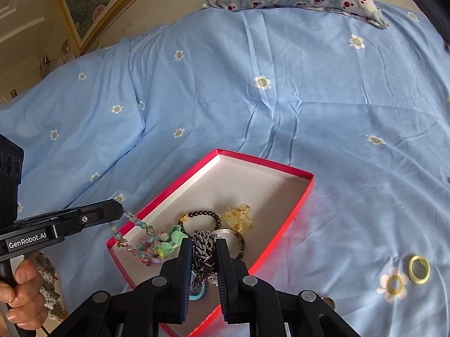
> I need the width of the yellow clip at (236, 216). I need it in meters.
about 0.043 meters
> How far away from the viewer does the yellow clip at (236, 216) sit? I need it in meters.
about 0.257 meters
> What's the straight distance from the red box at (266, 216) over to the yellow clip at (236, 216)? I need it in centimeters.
about 4.6 centimeters
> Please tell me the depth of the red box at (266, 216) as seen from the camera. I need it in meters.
about 0.265 meters
